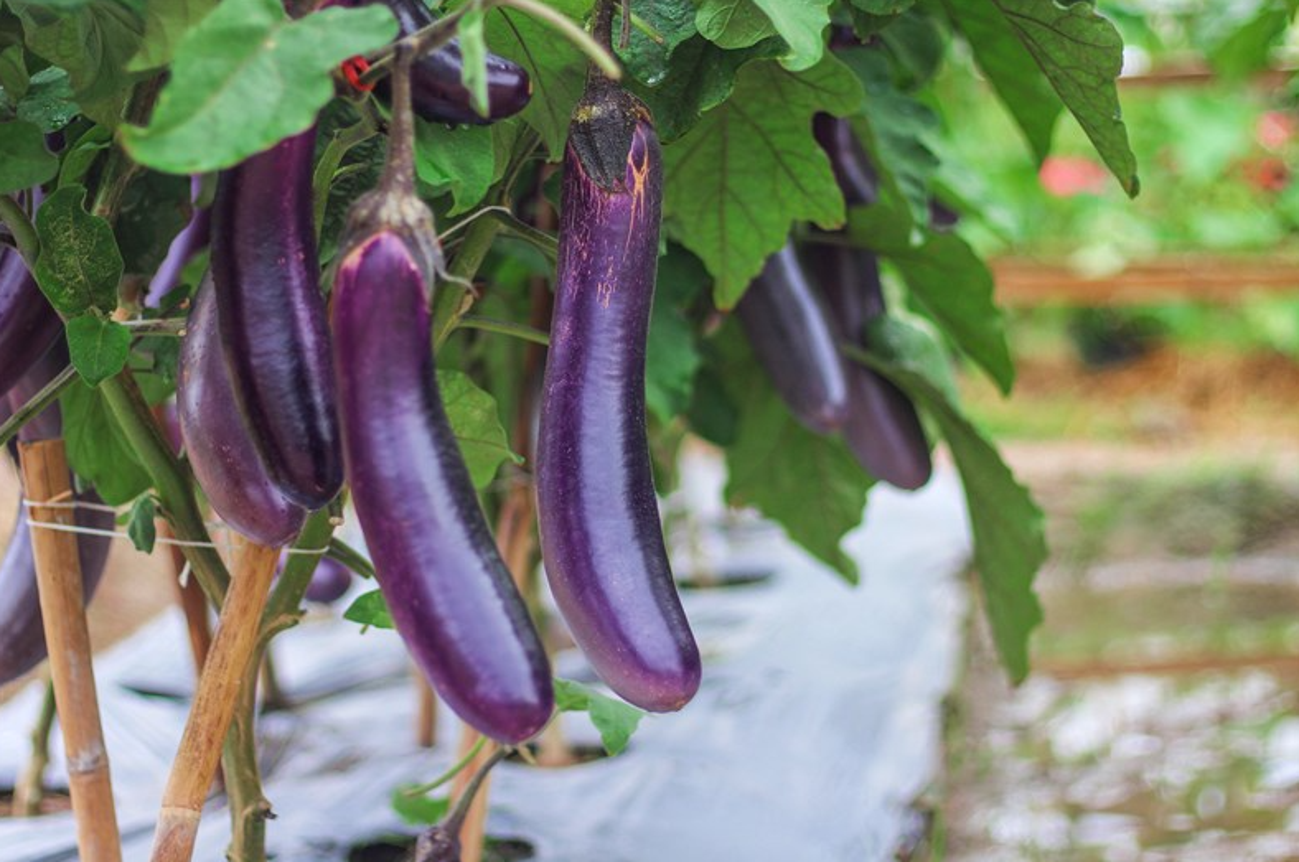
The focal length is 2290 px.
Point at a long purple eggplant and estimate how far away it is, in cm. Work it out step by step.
Pixel: (610, 414)
Edges: (595, 78), (630, 701)
Span in the image = sqrt((630 - 595)**2 + (701 - 78)**2) = 624 px
Physical span ~ 22.0 cm
Depth = focal length * physical span / span in the image = 2290 * 22.0 / 624 = 80.7 cm
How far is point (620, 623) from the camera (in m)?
0.79
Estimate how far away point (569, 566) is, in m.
0.80
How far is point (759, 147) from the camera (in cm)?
106.3
